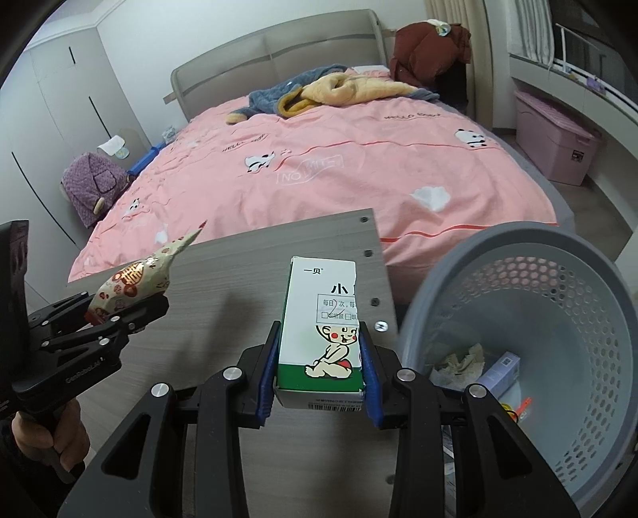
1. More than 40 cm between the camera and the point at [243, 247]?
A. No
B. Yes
A. No
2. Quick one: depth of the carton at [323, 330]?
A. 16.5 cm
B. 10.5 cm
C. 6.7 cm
B. 10.5 cm
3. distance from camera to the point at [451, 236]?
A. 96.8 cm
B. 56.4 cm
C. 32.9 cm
C. 32.9 cm
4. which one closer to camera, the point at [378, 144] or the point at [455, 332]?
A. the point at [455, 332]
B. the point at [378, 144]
A. the point at [455, 332]
